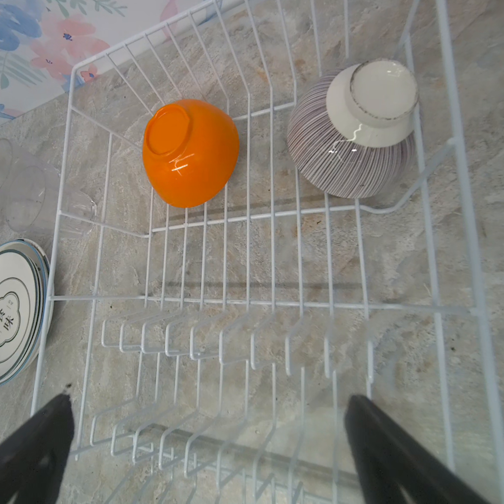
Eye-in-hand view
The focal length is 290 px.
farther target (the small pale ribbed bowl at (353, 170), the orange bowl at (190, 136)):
The orange bowl
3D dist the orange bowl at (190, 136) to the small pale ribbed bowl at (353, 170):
15.1 cm
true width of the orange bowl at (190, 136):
10.1 cm
